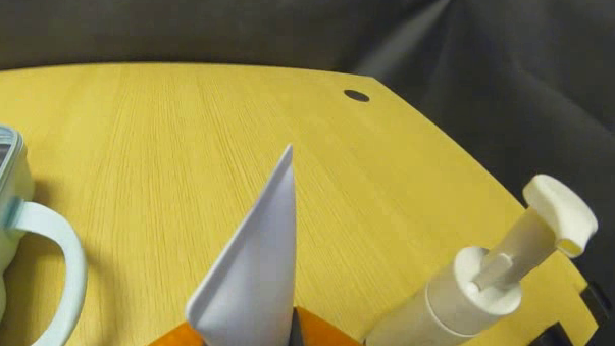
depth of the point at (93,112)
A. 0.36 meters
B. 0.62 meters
A
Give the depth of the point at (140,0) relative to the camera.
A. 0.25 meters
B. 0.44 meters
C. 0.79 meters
B
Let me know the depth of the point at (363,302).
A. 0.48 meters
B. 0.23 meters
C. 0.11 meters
B
